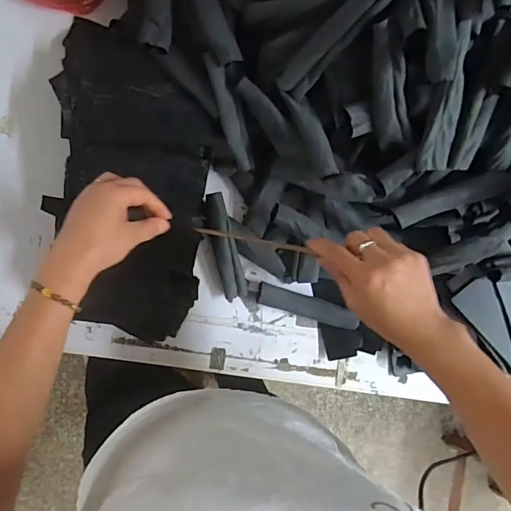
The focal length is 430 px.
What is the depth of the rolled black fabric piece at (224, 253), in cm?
60.9
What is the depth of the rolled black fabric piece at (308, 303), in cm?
64.2
